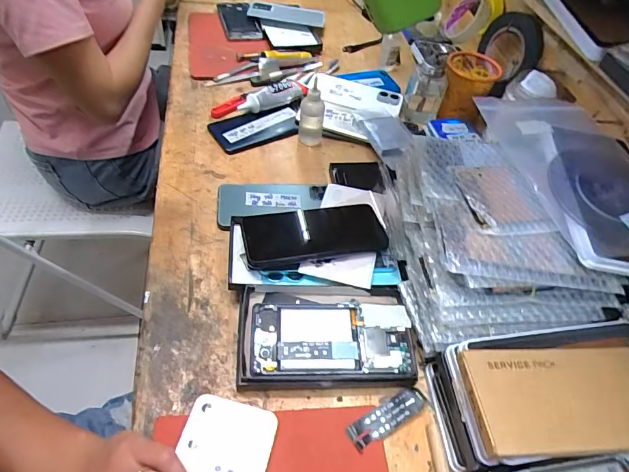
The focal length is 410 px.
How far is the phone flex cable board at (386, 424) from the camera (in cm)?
39.5
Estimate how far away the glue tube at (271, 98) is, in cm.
67.0
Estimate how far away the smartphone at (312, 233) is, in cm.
48.9
